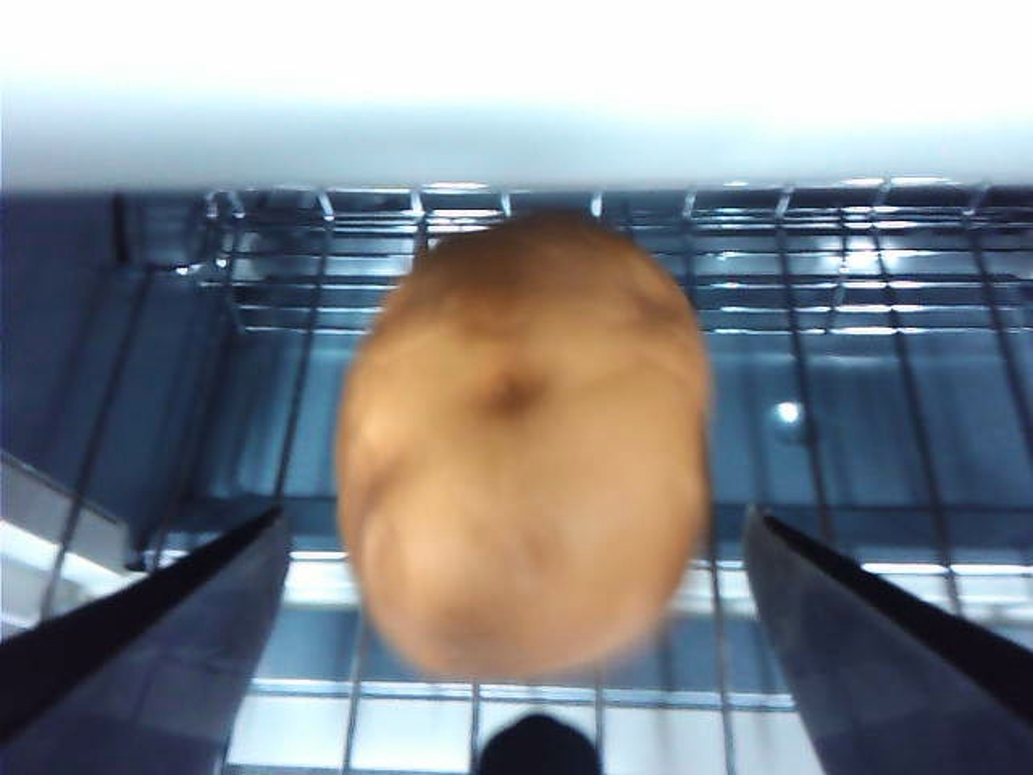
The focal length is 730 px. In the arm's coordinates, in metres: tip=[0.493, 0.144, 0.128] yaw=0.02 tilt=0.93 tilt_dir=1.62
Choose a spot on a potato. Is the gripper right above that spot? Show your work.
Potato: at (526, 443)
Where the gripper would land: (535, 559)
Gap right in the picture ≈ -0.001 m
Gap up in the picture ≈ 0.008 m
Picture right, in the arm's axes = (cos(yaw), sin(yaw)) = (cos(0.02), sin(0.02)) = (1.000, 0.020)
Picture up, in the arm's axes = (-sin(yaw), cos(yaw)) = (-0.020, 1.000)
Move = gap right × picture right + gap up × picture up = -0.001 × (1.000, 0.020) + 0.008 × (-0.020, 1.000) = (-0.001, 0.008) m
Target = tip + move = (0.493, 0.144) + (-0.001, 0.008) = (0.492, 0.152) m
Distance to move = √((-0.001)² + 0.008²) = 0.008 m
Lined up (within 0.02 m)? 0.008 < 0.02, so yes
